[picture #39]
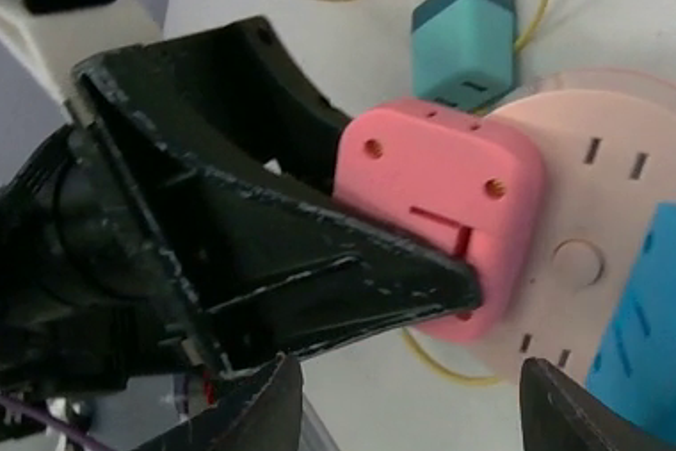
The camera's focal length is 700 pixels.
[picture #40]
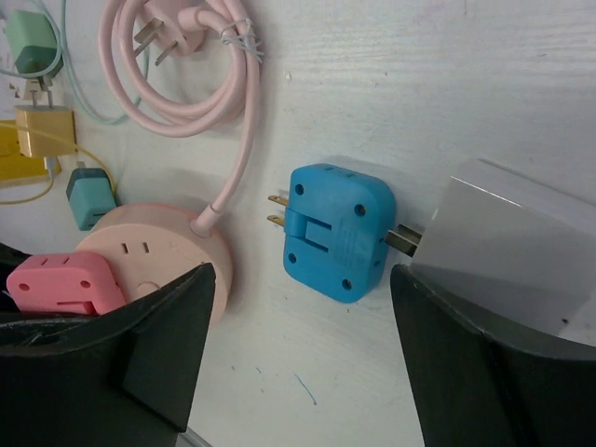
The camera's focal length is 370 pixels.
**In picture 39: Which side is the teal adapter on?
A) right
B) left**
A) right

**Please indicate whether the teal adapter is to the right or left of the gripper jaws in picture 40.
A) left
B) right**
A) left

